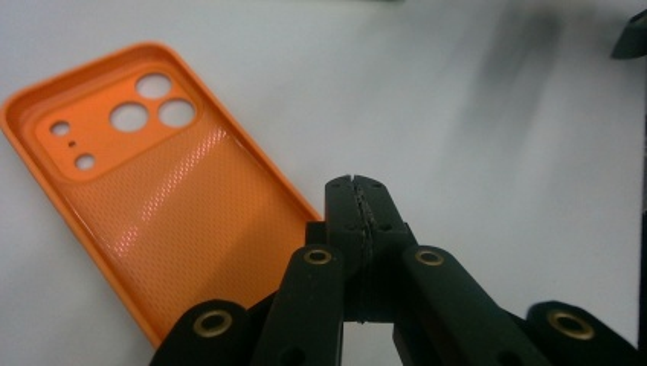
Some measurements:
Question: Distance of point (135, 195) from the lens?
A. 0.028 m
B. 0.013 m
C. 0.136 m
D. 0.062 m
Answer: C

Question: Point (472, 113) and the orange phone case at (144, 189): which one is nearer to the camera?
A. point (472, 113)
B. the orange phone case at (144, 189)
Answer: B

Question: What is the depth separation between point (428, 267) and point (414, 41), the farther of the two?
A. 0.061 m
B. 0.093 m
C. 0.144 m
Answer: C

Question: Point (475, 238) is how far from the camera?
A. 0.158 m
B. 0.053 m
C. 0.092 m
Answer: A

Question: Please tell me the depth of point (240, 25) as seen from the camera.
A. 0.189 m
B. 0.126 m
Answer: A

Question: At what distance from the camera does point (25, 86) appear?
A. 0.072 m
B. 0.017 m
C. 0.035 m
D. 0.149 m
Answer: D

